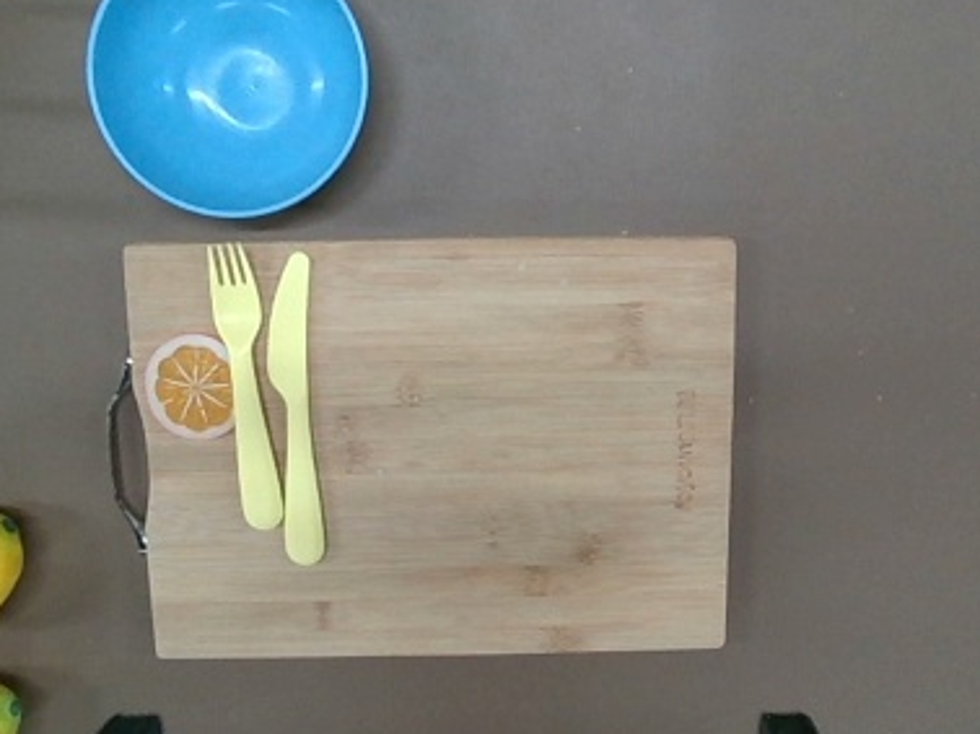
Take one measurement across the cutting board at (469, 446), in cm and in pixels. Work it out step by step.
Physical size ≈ 32.3 cm
Endpoints: (146, 451), (729, 442)
Size in pixels = √((729 − 146)² + (451 − 442)²) = 583 px
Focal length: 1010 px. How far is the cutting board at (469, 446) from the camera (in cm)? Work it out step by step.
Distance from the camera = focal length × physical size / size in pixels = 1010 × 32.3 / 583 = 56.0 cm
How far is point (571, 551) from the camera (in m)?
0.570
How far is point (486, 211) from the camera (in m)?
0.550
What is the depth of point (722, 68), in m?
0.540
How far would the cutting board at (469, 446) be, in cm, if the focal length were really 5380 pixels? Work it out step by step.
Distance from the camera = focal length × physical size / size in pixels = 5380 × 32.3 / 583 = 298.1 cm
